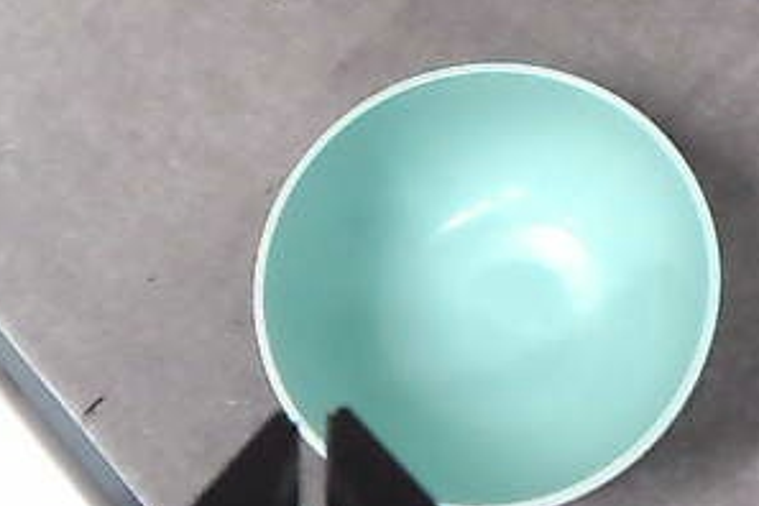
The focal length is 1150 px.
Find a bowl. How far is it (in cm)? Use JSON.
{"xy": [486, 272], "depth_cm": 34.8}
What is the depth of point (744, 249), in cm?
33.1
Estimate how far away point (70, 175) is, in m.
0.416
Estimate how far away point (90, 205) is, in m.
0.408
